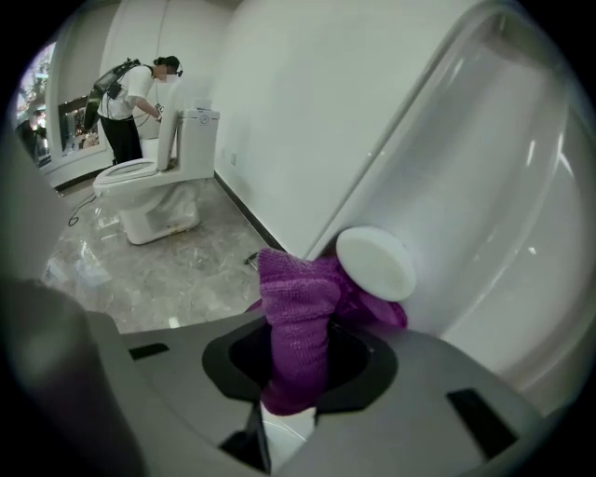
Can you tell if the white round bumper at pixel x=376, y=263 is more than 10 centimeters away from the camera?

nope

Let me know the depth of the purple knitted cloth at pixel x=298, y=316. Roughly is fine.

roughly 8 centimeters

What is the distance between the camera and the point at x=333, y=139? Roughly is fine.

roughly 45 centimeters

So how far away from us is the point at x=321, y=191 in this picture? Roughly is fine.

roughly 55 centimeters

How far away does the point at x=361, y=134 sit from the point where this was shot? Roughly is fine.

roughly 37 centimeters

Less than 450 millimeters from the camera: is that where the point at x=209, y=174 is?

nope

